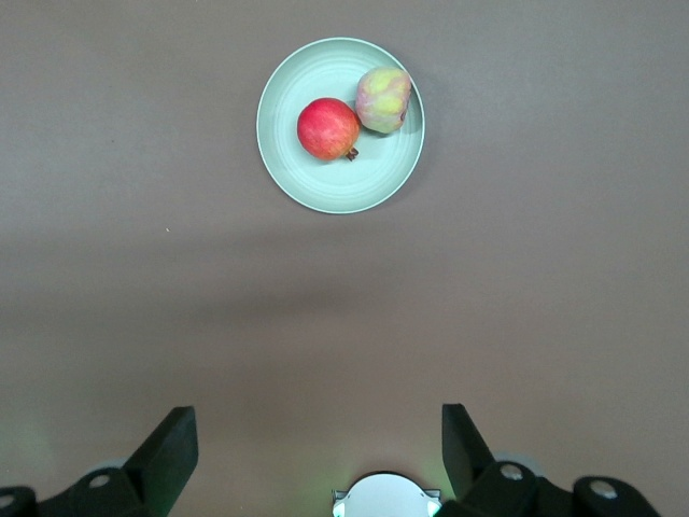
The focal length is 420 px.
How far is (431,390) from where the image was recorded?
666mm

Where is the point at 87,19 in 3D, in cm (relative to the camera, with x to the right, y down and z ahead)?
(-35.6, -33.0, 56.6)

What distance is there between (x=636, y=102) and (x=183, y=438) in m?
0.64

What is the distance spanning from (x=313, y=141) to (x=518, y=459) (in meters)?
0.60

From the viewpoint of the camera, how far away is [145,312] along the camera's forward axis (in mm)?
675

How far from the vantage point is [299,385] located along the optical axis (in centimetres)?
68.3

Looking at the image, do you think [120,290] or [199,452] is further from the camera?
[199,452]

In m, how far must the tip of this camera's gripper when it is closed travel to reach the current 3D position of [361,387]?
0.53

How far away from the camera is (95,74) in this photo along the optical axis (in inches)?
23.01

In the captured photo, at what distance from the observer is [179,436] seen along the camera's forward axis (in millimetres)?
133

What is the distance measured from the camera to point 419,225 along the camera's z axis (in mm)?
602

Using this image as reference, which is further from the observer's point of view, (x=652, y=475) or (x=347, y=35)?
(x=652, y=475)

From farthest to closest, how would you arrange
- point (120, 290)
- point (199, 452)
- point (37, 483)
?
point (37, 483), point (199, 452), point (120, 290)

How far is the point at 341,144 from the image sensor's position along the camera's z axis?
52.3 centimetres

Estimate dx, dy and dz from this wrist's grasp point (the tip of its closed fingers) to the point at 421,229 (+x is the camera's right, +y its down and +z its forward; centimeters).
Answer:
(11.8, -10.3, 43.9)

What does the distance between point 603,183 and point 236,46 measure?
0.53 metres

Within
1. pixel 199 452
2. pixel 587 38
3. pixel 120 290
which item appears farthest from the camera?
pixel 199 452

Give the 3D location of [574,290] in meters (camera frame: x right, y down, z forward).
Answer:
(0.332, 0.044, 0.606)

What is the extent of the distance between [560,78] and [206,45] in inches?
18.64

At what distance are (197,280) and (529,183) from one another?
511 millimetres

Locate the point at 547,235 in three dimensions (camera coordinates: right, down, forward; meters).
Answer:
(0.284, -0.035, 0.589)

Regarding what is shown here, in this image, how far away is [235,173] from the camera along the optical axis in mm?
604

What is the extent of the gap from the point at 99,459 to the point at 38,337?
0.25 meters

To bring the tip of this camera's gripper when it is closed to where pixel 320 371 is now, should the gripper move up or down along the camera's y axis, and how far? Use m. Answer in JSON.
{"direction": "down", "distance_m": 0.119}

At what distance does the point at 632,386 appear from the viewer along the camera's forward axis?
0.64 metres

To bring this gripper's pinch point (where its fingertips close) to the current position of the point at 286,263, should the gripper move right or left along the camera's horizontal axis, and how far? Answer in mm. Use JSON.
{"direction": "left", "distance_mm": 80}

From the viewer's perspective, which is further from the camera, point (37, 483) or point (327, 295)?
point (37, 483)
